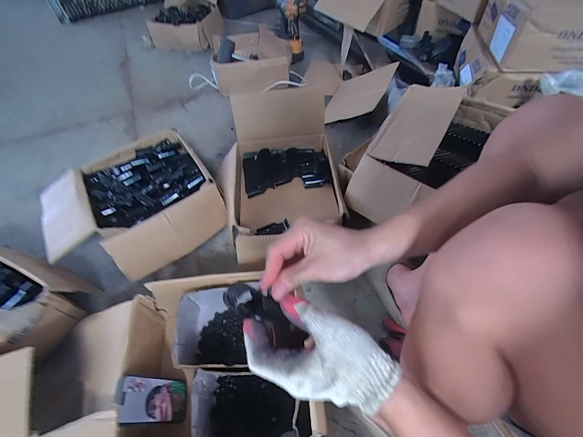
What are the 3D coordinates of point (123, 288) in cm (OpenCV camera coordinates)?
(-43.4, 18.2, 73.3)

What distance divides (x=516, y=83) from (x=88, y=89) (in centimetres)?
171.2

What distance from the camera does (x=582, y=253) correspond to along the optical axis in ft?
0.685

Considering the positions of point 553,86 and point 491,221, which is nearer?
point 491,221

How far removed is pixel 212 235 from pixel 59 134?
948mm

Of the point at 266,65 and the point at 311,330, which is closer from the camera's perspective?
the point at 311,330

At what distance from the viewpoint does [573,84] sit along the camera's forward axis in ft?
2.224

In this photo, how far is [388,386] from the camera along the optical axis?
0.254m

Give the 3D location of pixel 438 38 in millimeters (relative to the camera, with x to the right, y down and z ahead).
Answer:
(534, -655, 1029)

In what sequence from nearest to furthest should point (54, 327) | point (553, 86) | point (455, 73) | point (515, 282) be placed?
1. point (515, 282)
2. point (54, 327)
3. point (553, 86)
4. point (455, 73)

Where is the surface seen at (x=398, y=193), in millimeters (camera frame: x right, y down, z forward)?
(257, -60, 682)

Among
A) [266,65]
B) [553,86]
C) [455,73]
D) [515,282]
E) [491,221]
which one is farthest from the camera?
[266,65]

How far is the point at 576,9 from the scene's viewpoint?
632mm

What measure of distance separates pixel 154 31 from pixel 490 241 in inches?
81.35

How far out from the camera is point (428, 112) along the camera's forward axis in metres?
0.698

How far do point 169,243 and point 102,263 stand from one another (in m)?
0.215

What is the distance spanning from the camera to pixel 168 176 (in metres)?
0.843

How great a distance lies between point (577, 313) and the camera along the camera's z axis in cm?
19.9

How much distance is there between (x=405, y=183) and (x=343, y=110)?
0.604 m

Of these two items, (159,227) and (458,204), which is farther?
(159,227)

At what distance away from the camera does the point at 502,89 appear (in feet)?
2.542

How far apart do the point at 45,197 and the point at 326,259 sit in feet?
2.923

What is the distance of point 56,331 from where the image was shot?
2.028 feet
